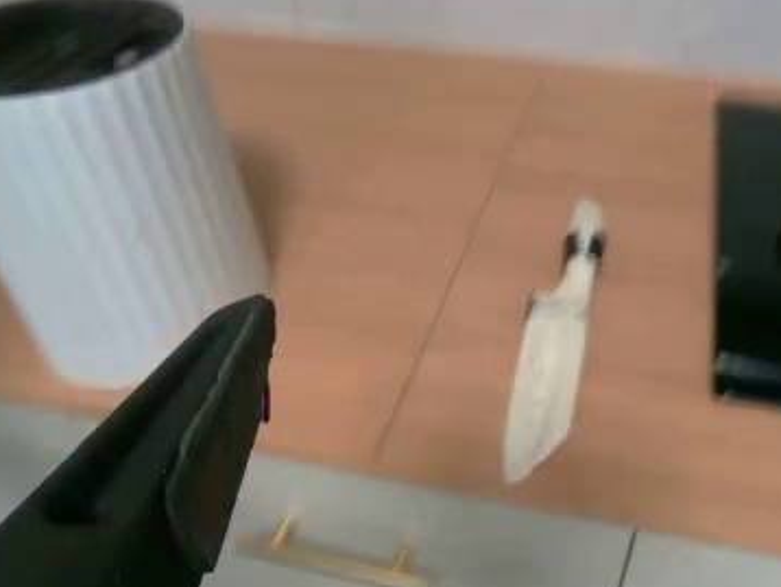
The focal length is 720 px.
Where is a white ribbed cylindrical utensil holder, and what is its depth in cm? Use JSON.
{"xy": [53, 92], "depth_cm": 32.9}
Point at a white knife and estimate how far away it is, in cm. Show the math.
Location: (557, 310)
Endpoints: (523, 337), (583, 348)
Apparent span = √((583 − 523)² + (348 − 337)²) = 61 px
Physical span ≈ 3.8 cm
Depth = focal length × physical span ÷ apparent span = 720 × 3.8 ÷ 61 = 44.9 cm
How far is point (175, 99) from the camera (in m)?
0.385
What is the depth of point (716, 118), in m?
0.642
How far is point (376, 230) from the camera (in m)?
0.536
